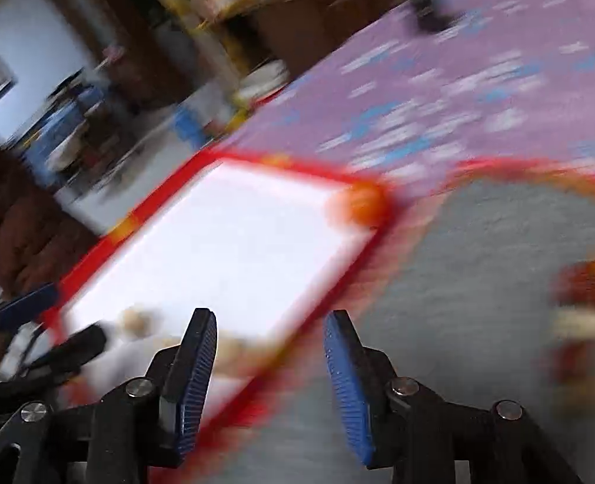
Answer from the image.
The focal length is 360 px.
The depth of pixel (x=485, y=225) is 20.0 cm.
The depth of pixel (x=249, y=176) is 35.4 cm.
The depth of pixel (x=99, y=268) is 35.0 cm.
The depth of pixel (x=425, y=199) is 23.4 cm.
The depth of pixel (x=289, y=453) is 16.2 cm.
